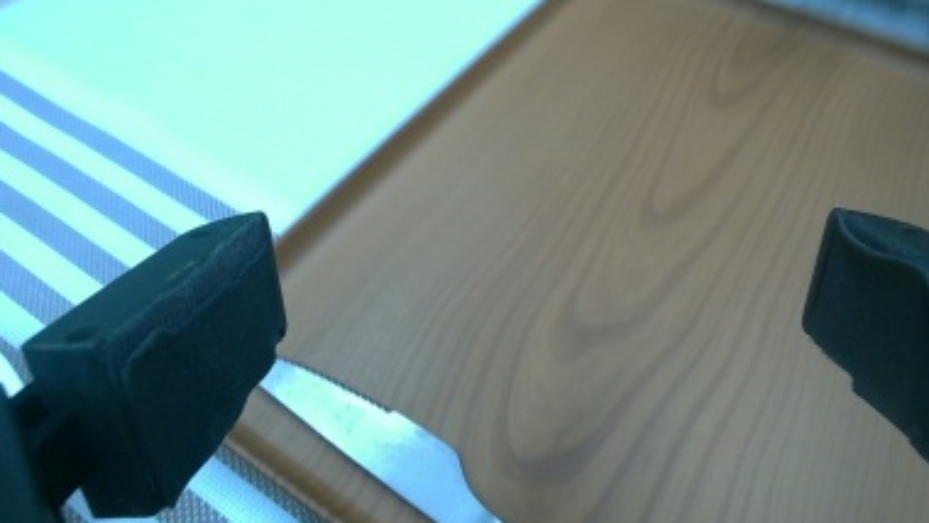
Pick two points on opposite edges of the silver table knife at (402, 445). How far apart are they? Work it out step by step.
Physical size ≈ 2.0 cm
Endpoints: (377, 478), (417, 426)
Apparent size = sqrt((417 - 377)^2 + (478 - 426)^2) = 66 px
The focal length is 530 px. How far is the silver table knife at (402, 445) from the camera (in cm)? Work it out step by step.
Distance from the camera = focal length * physical size / apparent size = 530 * 2.0 / 66 = 16.1 cm
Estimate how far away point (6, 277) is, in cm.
21.1
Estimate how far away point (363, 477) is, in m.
0.17
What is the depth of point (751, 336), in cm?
21.0
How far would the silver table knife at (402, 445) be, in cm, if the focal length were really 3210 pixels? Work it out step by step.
Distance from the camera = focal length * physical size / apparent size = 3210 * 2.0 / 66 = 97.3 cm
